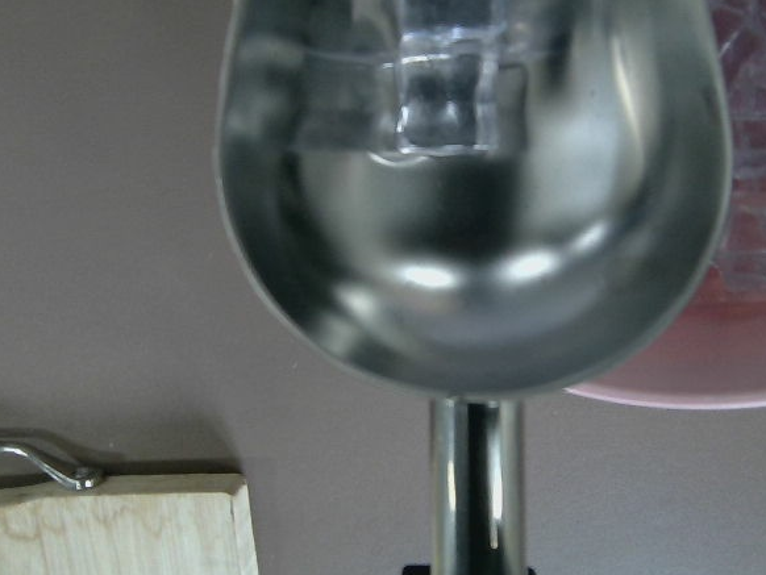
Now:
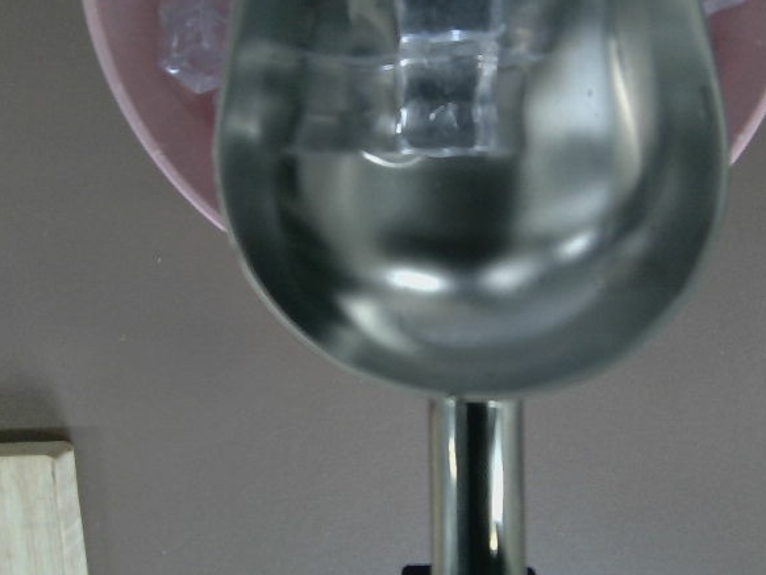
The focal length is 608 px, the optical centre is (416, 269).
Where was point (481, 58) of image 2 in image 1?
moved
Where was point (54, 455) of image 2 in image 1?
[232, 493]
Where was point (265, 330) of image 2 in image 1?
hidden
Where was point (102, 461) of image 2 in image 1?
[276, 493]
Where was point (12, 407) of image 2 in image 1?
[182, 437]
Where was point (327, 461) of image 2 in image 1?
hidden
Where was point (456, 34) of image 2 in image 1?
moved
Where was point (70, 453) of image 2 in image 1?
[244, 487]
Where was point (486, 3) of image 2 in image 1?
moved
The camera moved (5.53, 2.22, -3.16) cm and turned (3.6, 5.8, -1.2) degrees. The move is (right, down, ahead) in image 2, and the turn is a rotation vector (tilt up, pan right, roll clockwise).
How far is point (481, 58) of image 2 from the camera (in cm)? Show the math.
Match in image 1: it moved, so can't triangulate
Depth: about 13.5 cm
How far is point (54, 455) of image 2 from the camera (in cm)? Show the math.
Match in image 1: (232, 493)
Lens distortion: small
Without the rotation = (232, 493) rotated by (-3.6, -5.8, 1.2) degrees = (151, 542)
Disparity in x = 151 - 54 = 97 px
Pixels from centre = 151 - 416 = -265 px
Depth = (focal length * move right - pixels from centre * move ahead) / disparity = (608 * 5.53 - (-265) * (-3.16)) / 97 = (3362.24 - 837.4) / 97 = 2524.84 / 97 = 26.0 cm
